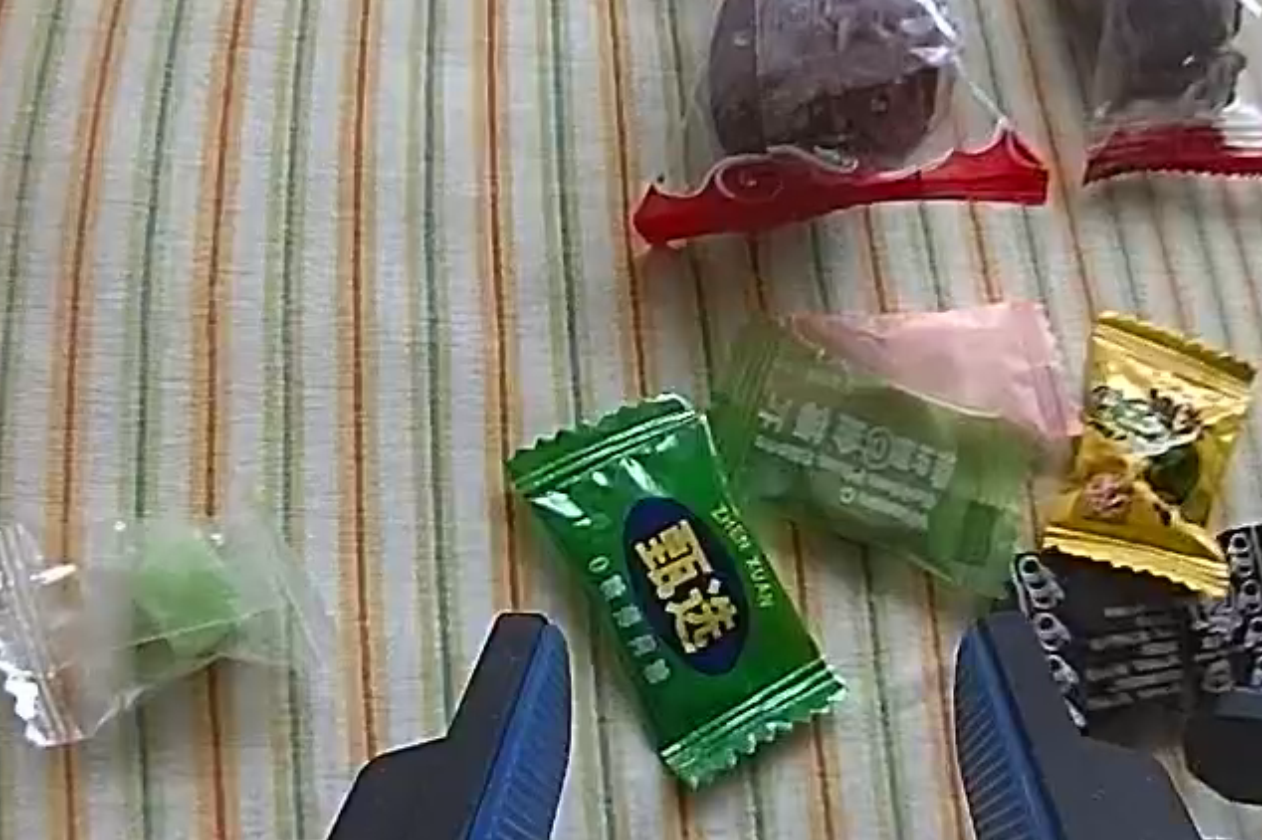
What depth would a depth sensor at the camera report for the green candy packet at <637, 504>?
Close to 5.8 inches.

How far should the jaws open to grab the green candy packet at <637, 504>?
Close to 0.8 inches.

Can u tell how long the green candy packet at <637, 504> is
I'd say 1.8 inches.

